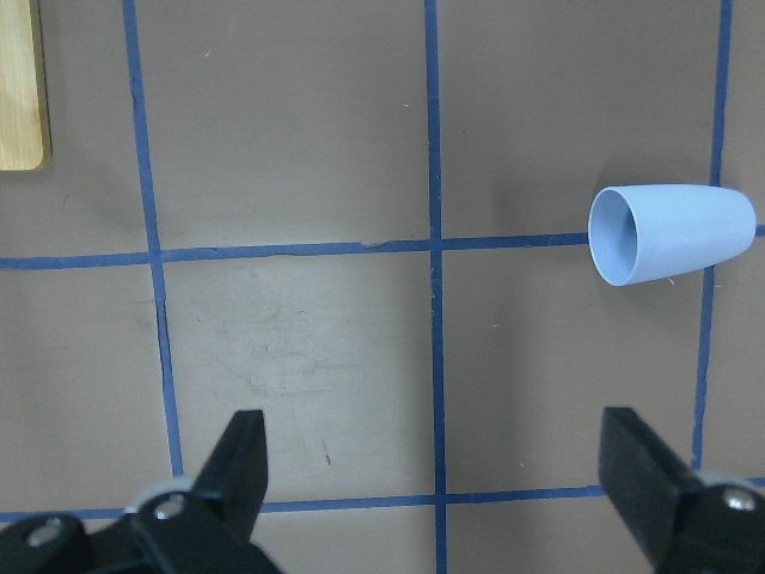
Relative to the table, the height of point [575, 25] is 0.000 meters.
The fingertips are 0.327 meters off the table.
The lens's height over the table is 0.476 meters.
